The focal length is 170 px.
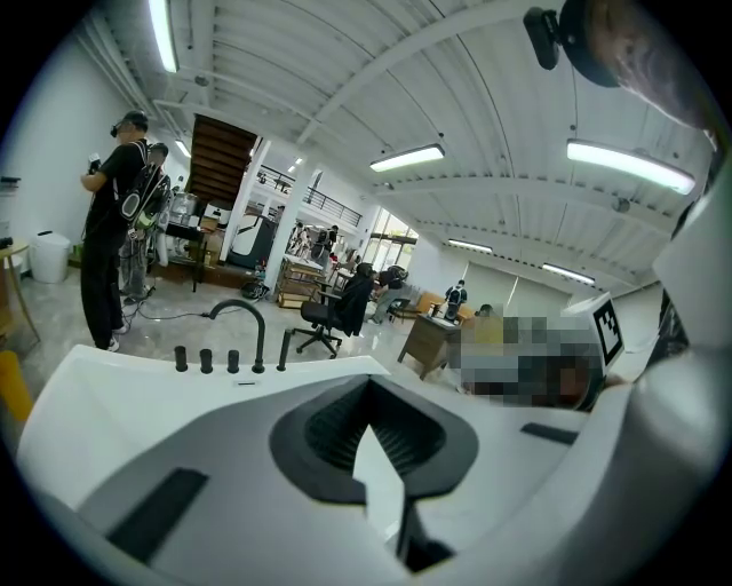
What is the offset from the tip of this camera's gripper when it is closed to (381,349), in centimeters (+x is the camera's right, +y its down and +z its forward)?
(20.6, 77.8, 223.5)

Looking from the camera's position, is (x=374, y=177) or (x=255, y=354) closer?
(x=255, y=354)

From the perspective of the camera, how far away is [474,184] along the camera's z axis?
1.773 meters

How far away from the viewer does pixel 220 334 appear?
4.246ft

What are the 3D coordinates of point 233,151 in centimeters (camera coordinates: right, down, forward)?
(-238.7, -251.5, 213.5)

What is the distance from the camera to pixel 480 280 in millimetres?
4330

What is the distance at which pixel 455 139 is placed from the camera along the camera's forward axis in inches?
52.26

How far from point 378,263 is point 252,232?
11.381 feet

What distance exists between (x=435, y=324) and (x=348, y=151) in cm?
281.9

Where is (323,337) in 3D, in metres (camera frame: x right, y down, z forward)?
(-0.462, 0.498, 1.784)

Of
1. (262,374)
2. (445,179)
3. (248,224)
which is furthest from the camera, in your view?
(248,224)

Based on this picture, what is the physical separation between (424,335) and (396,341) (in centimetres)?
100.2

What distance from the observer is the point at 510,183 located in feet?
4.676

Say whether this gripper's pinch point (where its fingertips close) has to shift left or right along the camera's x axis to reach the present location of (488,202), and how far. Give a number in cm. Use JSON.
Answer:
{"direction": "right", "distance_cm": 185.1}

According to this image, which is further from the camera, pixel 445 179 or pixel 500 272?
pixel 500 272

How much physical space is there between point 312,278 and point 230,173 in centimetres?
282.0

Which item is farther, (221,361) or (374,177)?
(374,177)

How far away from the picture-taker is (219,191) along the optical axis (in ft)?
9.080

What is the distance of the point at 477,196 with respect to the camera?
214.4cm

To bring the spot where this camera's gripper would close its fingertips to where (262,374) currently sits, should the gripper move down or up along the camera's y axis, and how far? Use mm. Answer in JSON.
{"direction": "down", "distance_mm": 265}

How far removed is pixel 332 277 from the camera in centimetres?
389.4

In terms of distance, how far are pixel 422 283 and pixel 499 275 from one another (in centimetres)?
221.0

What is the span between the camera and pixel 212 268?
2.039 metres

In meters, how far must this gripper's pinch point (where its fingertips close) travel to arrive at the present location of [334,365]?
0.765

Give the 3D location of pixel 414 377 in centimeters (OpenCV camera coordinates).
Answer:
(57.6, 103.1, 188.8)

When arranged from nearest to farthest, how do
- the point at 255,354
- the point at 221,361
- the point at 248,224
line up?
1. the point at 221,361
2. the point at 255,354
3. the point at 248,224

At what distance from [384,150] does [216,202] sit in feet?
9.898
